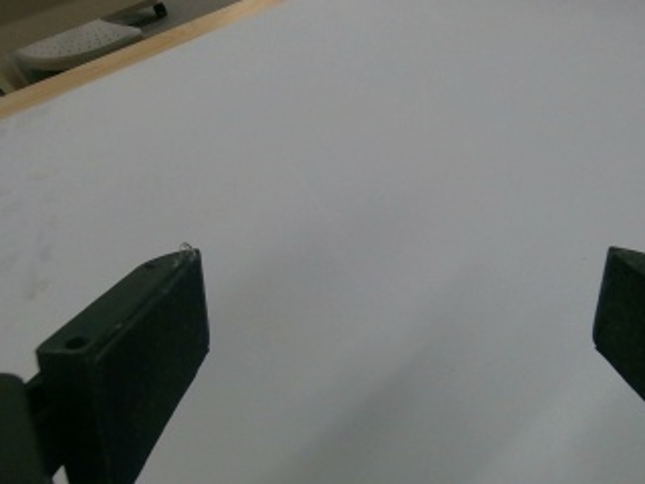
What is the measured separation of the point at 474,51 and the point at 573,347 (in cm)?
21.7

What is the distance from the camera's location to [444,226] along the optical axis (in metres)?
0.20

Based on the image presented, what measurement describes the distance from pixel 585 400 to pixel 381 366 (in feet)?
0.23

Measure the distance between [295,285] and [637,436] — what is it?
135mm

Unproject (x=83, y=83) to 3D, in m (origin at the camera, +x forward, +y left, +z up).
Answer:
(0.351, 0.185, 0.123)

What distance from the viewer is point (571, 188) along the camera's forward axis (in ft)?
0.66

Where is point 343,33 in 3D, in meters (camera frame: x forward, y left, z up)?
(0.334, -0.017, 0.160)

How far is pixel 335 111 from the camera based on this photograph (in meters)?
0.27

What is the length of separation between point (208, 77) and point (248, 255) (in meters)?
0.17

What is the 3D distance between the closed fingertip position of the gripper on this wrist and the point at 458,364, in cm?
6.7

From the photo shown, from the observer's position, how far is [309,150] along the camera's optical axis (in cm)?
25.1

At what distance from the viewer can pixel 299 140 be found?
25.9 centimetres

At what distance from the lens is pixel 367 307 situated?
180 millimetres

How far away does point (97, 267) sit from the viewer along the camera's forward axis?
220 millimetres

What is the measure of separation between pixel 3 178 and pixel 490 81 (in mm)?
307

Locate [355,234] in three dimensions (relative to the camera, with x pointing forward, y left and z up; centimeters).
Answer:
(20.5, -1.6, 0.3)

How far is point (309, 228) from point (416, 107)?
108mm

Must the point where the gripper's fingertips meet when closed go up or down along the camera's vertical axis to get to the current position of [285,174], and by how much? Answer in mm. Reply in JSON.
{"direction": "up", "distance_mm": 44}

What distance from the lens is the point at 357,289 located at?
0.19 m

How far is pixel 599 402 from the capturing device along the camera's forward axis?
5.54 inches

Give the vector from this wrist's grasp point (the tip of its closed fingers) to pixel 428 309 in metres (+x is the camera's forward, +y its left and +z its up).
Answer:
(0.062, -0.025, -0.020)

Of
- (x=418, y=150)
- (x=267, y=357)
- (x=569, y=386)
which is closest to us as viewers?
(x=569, y=386)

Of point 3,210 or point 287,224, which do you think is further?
point 3,210

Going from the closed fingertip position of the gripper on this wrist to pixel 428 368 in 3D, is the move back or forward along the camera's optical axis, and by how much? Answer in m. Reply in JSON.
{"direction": "forward", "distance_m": 0.047}

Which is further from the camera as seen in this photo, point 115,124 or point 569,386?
point 115,124

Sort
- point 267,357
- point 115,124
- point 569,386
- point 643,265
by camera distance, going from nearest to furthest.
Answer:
point 643,265
point 569,386
point 267,357
point 115,124

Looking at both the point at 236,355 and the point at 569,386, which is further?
the point at 236,355
